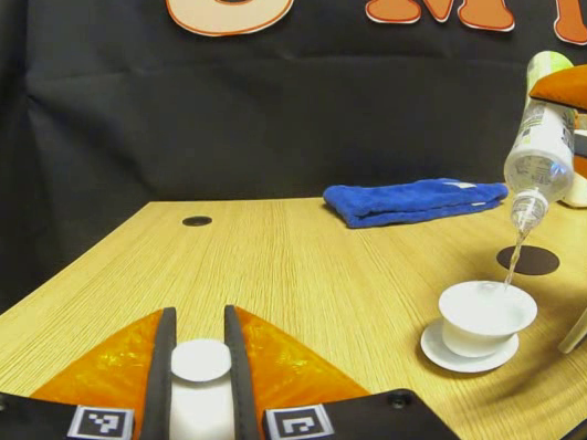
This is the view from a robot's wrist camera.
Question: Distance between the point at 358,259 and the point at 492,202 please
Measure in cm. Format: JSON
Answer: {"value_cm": 34.7}

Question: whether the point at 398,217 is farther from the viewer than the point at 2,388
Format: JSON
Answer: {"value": true}

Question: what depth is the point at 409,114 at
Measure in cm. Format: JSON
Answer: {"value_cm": 66.9}

